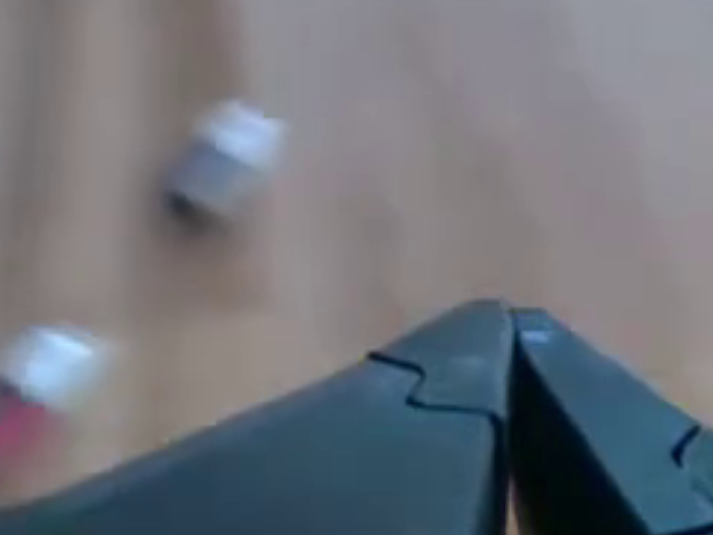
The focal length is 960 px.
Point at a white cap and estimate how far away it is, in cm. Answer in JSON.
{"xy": [54, 359], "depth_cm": 28.1}
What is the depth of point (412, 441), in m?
0.07
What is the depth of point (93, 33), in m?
0.39
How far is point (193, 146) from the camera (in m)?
0.35
